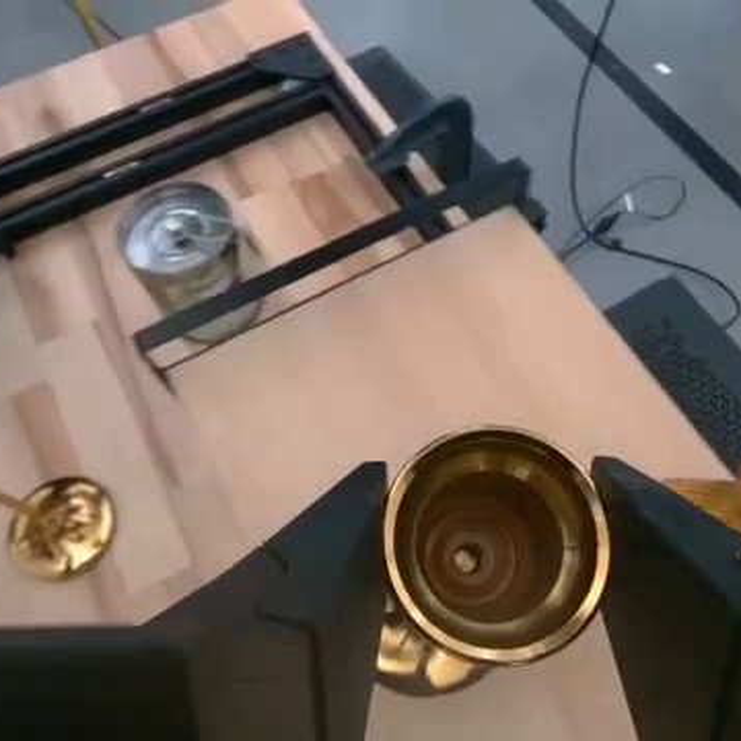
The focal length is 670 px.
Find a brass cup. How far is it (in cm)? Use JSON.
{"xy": [497, 525], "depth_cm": 10.1}
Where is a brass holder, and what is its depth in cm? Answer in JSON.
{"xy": [62, 523], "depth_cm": 42.0}
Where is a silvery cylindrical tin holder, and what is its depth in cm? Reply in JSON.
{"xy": [190, 248], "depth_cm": 42.3}
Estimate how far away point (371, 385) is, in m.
0.313
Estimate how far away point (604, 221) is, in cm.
157.6
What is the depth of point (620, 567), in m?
0.089
